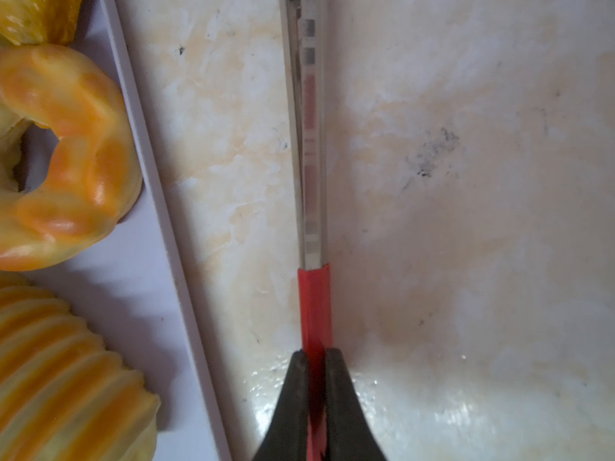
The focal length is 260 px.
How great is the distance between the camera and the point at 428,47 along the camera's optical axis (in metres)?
0.10

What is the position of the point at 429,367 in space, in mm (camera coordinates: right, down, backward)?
(50, 53, -106)

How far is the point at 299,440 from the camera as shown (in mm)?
63

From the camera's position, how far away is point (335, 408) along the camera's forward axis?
7.0 centimetres

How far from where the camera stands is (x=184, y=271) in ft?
0.45

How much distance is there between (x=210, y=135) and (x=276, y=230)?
59mm

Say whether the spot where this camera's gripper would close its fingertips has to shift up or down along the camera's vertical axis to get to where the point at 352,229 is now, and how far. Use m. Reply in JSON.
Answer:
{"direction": "up", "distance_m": 0.049}

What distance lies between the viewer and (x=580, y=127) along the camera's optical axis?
8.9 centimetres

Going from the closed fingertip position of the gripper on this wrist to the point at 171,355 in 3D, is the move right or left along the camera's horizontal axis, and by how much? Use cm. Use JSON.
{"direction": "left", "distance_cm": 7.3}

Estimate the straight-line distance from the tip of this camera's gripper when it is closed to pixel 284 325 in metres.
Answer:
0.03

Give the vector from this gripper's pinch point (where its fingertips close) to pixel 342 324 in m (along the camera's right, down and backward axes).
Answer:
(0.013, -0.010, -0.020)

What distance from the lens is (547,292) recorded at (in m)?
0.09

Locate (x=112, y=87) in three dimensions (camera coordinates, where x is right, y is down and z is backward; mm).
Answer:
(-95, -66, -129)

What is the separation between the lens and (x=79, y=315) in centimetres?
15.6

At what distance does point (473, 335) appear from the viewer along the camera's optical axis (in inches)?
3.96

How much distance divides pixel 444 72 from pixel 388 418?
137 millimetres

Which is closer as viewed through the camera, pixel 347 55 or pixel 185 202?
pixel 347 55

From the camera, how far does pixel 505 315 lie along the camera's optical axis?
0.10 m

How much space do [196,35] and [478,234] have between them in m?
0.16

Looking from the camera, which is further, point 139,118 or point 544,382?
point 139,118

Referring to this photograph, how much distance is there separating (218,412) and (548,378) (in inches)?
5.48

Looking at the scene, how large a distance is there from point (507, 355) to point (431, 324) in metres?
0.03

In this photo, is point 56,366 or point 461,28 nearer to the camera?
point 461,28

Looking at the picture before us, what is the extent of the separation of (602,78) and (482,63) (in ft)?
0.13

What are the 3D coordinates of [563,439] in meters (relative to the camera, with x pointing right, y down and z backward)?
(0.094, 0.072, -0.093)
